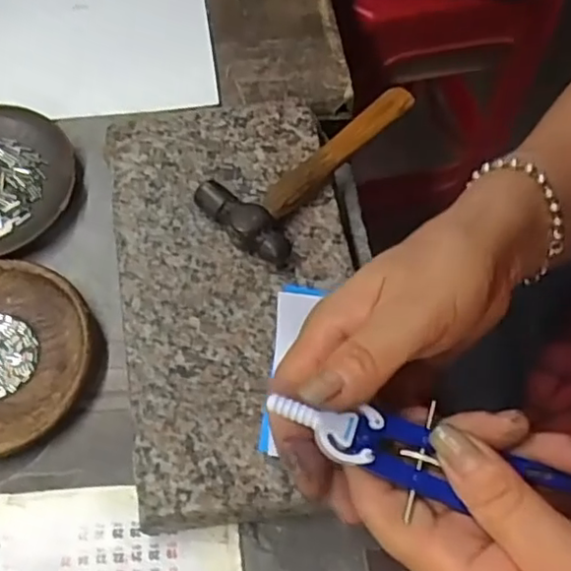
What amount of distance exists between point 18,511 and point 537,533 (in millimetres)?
237

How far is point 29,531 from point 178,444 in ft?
0.292

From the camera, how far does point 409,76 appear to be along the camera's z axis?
78.8 centimetres

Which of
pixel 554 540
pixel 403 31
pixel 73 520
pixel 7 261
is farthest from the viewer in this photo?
pixel 403 31

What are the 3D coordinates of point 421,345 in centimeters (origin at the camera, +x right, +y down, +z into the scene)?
(5.1, 2.3, 25.3)

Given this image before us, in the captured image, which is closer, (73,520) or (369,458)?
(369,458)

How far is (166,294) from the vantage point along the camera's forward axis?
347 mm

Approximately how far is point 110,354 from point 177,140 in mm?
143

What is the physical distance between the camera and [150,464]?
0.308 metres

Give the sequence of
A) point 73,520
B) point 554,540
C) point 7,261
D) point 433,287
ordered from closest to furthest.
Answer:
point 554,540, point 433,287, point 73,520, point 7,261

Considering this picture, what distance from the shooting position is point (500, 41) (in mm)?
791

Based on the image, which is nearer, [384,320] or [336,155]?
[384,320]

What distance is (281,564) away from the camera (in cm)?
31.8

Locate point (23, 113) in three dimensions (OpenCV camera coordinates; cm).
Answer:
(-17.8, -11.7, 40.3)

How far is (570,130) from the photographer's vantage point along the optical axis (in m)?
0.325

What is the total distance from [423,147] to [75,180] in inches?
34.06

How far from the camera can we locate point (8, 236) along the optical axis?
0.370 m

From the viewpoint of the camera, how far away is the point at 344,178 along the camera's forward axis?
0.413 metres

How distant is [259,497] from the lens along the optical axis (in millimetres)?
305

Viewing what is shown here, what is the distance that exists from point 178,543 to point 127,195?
0.198m

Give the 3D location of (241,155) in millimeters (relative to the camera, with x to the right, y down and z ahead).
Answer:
(-28, -82, 392)

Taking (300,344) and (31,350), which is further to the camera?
(31,350)

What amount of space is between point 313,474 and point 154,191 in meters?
0.198
